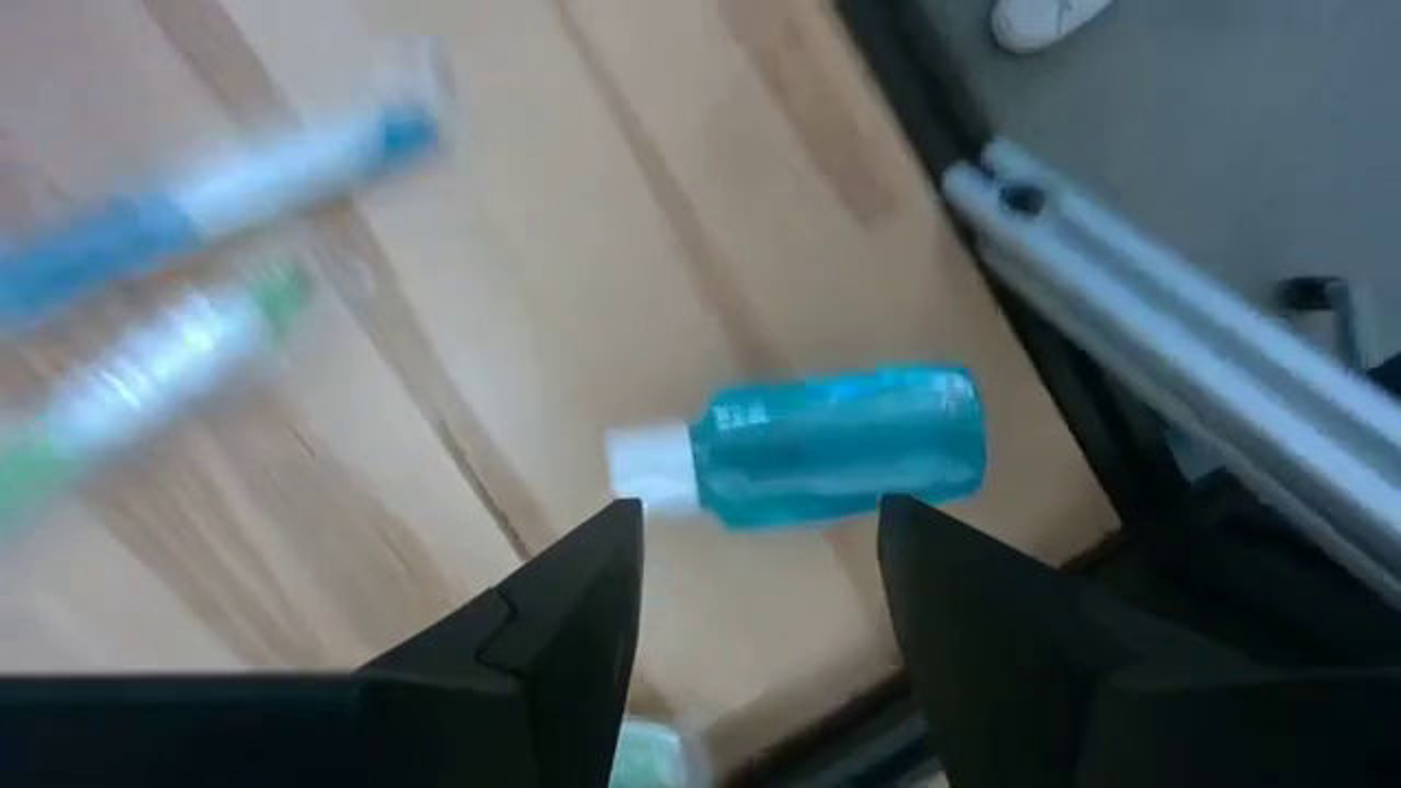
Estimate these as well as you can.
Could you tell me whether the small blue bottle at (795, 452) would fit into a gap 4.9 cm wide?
yes
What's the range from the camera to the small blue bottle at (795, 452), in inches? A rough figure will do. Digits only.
7
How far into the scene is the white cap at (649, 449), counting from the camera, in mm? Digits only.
175
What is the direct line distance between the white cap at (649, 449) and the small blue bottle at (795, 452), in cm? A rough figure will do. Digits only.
4
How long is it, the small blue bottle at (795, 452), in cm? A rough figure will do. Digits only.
9
